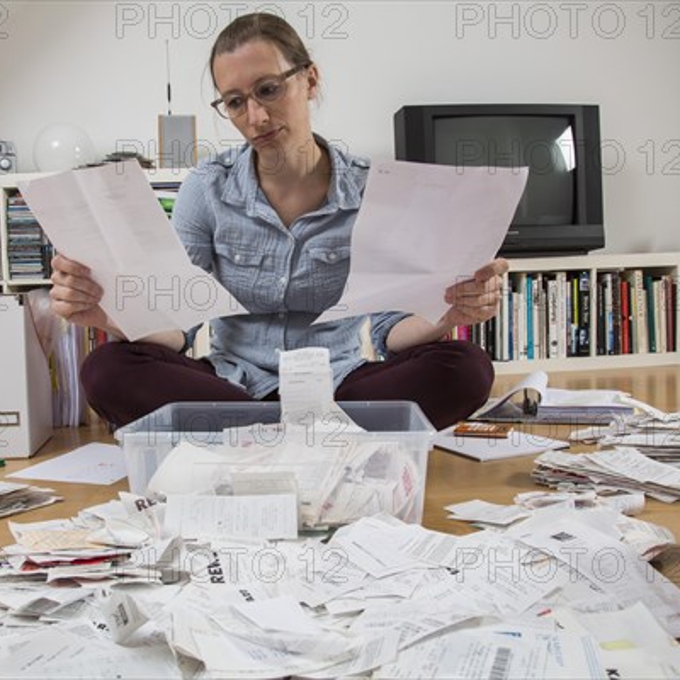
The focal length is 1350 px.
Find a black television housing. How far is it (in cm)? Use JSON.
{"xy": [522, 145], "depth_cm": 337.7}
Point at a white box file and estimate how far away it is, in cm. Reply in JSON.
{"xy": [9, 379], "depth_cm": 215.2}
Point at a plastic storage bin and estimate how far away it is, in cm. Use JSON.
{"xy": [232, 415], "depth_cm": 185.7}
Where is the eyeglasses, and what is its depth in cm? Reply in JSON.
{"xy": [257, 94], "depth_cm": 196.4}
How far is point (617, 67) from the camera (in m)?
3.638
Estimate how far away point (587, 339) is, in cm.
340.7
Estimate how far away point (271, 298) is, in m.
2.070
